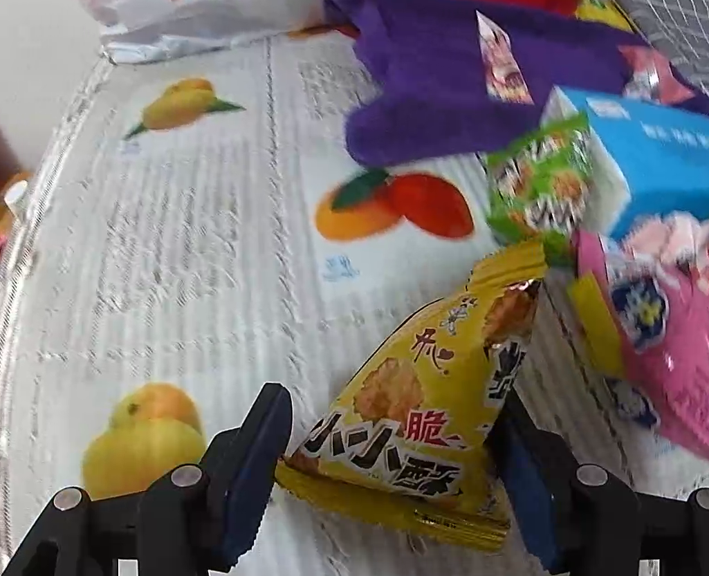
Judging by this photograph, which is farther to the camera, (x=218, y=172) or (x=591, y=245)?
(x=218, y=172)

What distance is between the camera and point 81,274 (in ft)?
0.615

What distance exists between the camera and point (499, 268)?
10.1 centimetres

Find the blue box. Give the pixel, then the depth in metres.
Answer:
(665,164), 0.168 metres

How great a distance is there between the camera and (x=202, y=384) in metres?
0.161

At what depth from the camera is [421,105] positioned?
8.41 inches

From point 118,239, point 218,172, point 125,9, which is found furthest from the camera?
point 125,9

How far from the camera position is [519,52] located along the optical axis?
0.334 metres

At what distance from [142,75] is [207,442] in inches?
12.04

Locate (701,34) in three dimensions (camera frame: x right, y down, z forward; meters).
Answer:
(0.494, -0.374, 0.376)

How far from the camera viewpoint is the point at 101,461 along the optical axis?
0.455ft

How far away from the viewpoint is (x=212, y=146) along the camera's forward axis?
0.790 feet

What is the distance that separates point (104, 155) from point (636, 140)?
12.57 inches

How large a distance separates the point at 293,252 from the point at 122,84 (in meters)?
0.245

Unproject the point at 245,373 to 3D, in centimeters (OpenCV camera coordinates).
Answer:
(-4.4, 3.4, 16.5)

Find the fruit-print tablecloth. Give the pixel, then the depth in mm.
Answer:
(202, 247), 198 mm

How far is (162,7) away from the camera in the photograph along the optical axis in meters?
0.263

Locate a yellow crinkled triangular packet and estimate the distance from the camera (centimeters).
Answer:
(416, 413), 9.1 centimeters

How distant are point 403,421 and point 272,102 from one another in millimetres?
244

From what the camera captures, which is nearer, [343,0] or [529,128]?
[529,128]
